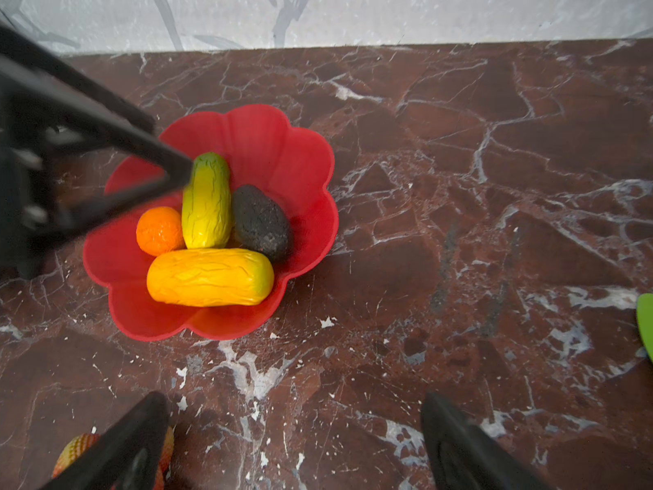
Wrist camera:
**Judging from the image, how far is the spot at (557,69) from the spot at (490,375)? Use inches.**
approx. 14.2 inches

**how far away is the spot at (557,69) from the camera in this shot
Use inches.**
approx. 14.9 inches

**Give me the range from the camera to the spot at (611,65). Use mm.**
approx. 374 millimeters

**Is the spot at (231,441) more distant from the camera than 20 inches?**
no

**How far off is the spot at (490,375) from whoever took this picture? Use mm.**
approx. 233 millimeters

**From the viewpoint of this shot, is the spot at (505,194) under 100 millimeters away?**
no

